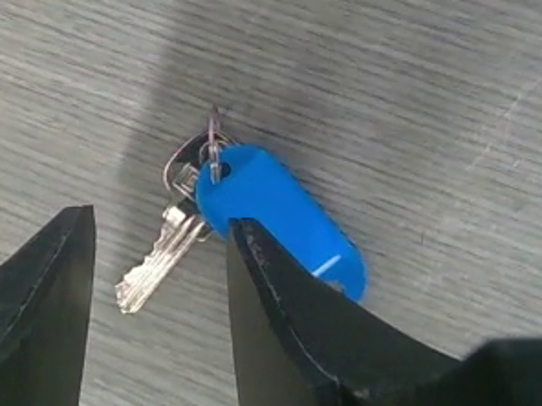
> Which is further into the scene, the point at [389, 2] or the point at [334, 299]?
point at [389, 2]
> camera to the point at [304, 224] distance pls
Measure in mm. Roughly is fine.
165
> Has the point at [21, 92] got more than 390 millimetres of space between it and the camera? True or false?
false
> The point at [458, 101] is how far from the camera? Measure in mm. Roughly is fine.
161
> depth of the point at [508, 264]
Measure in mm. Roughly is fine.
170
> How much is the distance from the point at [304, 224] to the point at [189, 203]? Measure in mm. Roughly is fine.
28
